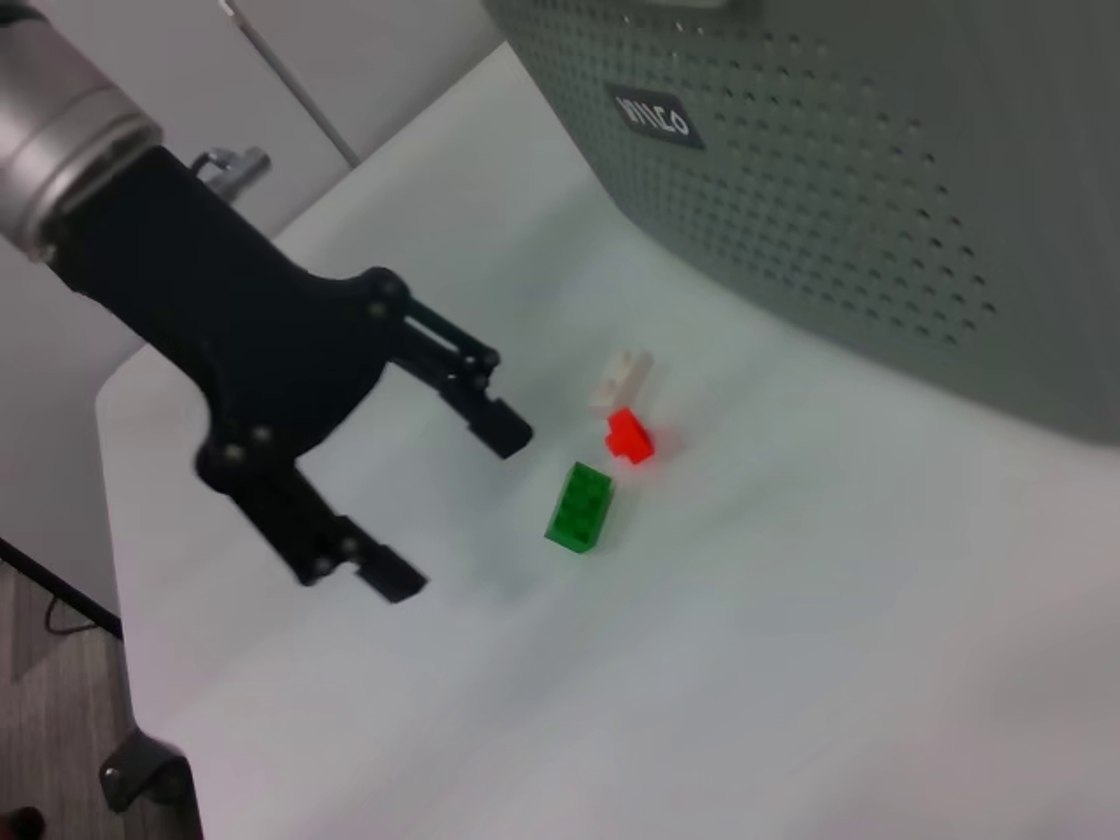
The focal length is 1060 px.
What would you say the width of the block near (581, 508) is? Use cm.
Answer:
1.8 cm.
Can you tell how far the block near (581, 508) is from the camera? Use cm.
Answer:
39.7 cm.
